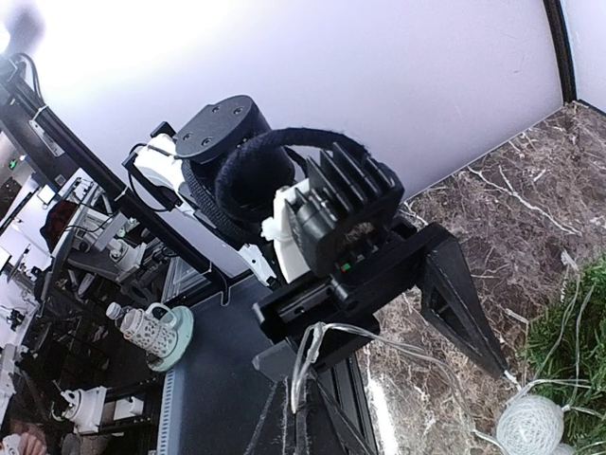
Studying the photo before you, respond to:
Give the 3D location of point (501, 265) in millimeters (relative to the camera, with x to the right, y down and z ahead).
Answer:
(330, 60, 443)

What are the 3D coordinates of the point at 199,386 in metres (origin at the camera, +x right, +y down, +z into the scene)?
(-0.210, 0.349, 0.640)

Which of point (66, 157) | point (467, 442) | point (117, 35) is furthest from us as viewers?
point (66, 157)

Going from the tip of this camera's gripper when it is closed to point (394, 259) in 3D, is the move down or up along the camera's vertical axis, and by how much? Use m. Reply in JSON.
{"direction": "up", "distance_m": 0.036}

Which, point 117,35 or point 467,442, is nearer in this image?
point 467,442

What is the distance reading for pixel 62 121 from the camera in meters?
0.517

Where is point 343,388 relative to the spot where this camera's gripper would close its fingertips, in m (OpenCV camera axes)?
(0.078, 0.202, 0.377)

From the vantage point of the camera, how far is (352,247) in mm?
166

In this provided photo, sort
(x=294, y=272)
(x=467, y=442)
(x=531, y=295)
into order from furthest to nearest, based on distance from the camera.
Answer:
(x=531, y=295)
(x=467, y=442)
(x=294, y=272)

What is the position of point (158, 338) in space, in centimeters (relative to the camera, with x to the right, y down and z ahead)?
(-33.7, 27.4, 72.7)

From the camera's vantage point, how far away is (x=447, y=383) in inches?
15.06

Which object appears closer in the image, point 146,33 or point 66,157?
point 146,33

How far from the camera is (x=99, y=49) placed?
45.1 cm

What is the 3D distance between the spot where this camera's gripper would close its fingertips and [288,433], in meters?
0.029

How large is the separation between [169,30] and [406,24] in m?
0.421

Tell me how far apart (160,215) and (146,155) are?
0.323m

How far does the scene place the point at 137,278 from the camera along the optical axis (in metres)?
1.213

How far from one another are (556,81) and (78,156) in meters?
1.095

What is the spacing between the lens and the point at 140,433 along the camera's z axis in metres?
0.628

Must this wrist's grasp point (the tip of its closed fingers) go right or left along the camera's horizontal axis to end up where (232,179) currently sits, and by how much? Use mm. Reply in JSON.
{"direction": "left", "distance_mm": 35}

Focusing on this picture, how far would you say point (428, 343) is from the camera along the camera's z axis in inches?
17.37

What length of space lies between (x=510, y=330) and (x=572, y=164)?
0.355 metres

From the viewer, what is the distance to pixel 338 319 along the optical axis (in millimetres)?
182

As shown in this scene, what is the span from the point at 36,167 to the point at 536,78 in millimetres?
1083

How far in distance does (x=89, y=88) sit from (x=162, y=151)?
1.013 feet

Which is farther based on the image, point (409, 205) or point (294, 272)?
point (409, 205)

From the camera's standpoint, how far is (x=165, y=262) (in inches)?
46.99
